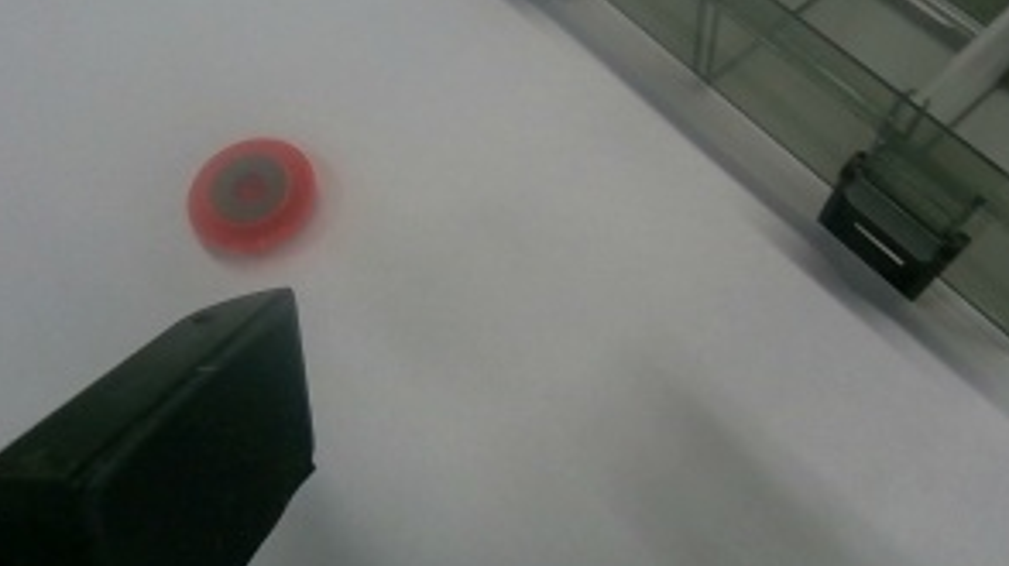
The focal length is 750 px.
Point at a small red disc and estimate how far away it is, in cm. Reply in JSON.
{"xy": [255, 186], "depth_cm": 17.0}
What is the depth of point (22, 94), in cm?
19.2
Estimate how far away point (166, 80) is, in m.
0.19
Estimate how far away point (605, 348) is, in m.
0.16
